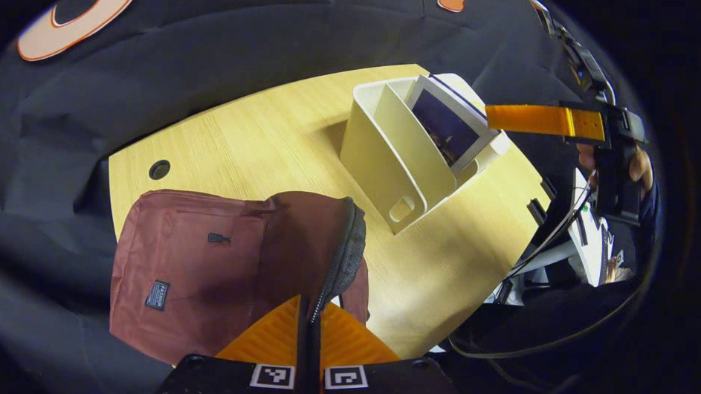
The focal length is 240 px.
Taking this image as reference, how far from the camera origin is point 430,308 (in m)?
0.40

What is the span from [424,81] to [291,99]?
0.39 meters

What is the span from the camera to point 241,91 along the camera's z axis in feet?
1.70

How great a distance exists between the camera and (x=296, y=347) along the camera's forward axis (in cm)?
7.8

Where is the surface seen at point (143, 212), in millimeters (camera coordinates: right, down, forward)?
(-321, 25, 268)

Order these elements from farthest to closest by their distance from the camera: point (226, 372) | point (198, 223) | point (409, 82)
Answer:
point (409, 82) > point (198, 223) > point (226, 372)

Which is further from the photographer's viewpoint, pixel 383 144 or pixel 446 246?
pixel 446 246

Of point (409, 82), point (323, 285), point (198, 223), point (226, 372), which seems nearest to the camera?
point (226, 372)

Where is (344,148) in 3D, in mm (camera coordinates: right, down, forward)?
(-10, -113, 481)

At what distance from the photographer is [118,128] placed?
33.0 centimetres

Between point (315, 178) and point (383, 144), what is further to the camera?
point (315, 178)

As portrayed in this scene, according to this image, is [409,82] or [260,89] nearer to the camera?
[409,82]

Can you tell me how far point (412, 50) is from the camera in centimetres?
70.4

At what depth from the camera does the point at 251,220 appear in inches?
13.39

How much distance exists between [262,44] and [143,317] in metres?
0.61

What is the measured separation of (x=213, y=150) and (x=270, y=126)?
6.05 inches

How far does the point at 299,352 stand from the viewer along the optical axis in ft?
0.24

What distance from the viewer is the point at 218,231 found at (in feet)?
1.02

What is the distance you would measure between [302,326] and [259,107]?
612 millimetres

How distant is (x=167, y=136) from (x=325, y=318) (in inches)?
24.49

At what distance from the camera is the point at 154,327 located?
20.0 cm

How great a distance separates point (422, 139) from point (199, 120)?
1.749 ft

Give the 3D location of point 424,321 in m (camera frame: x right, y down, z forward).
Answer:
(0.155, 0.262, 0.383)
